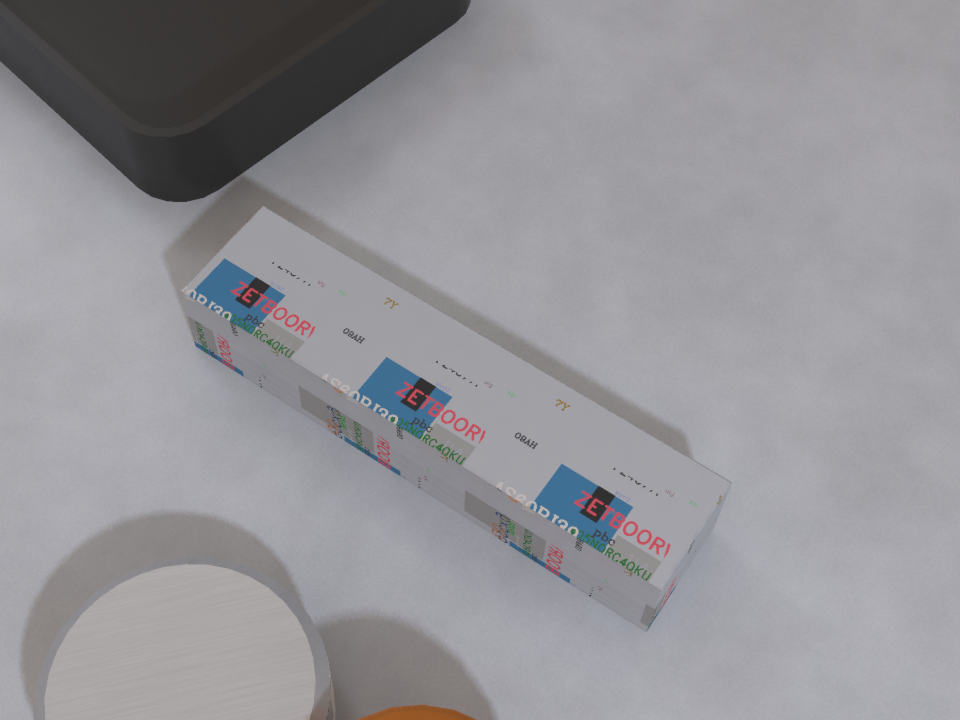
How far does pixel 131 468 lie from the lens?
484mm

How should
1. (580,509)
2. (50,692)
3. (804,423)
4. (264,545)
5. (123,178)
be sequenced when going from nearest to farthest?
(50,692)
(580,509)
(264,545)
(804,423)
(123,178)

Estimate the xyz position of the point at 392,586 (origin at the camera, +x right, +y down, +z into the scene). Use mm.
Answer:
(-29, 74, 465)

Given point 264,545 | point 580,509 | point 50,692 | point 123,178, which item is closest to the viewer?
point 50,692

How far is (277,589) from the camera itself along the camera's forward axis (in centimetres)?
42.8

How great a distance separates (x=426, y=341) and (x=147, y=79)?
0.611 ft

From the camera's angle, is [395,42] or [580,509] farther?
[395,42]

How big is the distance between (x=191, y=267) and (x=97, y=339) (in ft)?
0.144

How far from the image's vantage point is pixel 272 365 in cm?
47.9

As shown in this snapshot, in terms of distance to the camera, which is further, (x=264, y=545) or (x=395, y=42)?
(x=395, y=42)

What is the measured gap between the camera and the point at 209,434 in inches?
19.36

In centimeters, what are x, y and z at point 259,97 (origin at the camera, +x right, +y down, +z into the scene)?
(-8.2, -9.7, 52.8)

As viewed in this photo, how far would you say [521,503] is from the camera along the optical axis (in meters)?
0.442

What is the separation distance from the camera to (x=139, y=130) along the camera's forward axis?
512mm

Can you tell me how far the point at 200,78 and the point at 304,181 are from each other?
0.217 feet

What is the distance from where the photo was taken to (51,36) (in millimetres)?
581

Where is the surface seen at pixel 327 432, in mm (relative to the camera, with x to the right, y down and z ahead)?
(-53, 25, 493)

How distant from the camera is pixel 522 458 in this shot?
449mm

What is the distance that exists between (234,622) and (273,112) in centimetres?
20.9

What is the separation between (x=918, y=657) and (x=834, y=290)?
142mm

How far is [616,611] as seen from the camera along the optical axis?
18.11 inches

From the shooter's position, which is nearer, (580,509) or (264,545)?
(580,509)

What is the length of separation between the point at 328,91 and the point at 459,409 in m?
0.166
